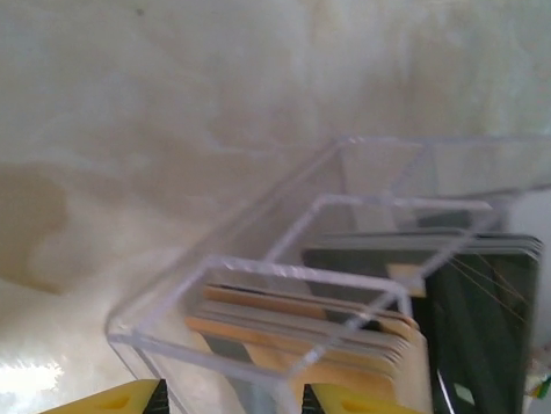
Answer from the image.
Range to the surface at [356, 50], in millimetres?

149

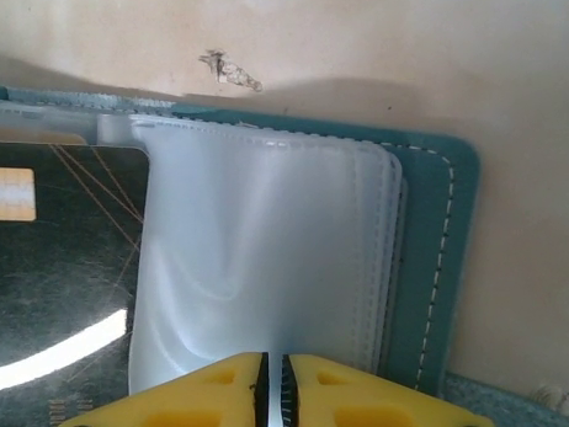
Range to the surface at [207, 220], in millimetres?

93

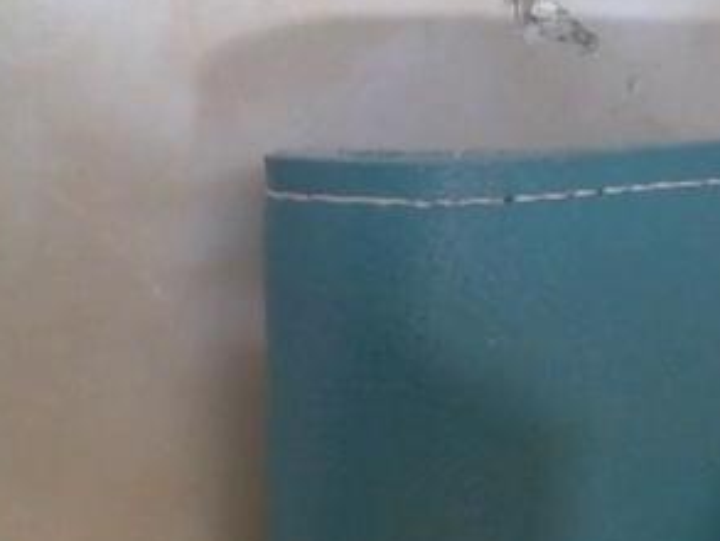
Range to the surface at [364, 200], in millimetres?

72

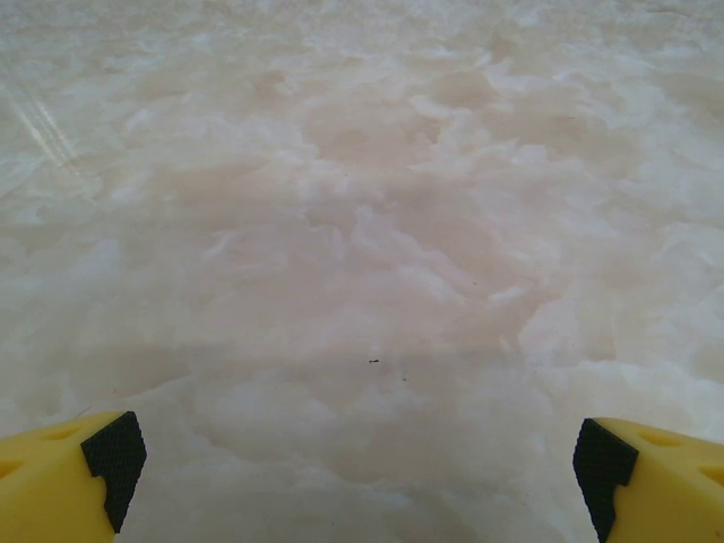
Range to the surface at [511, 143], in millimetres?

224

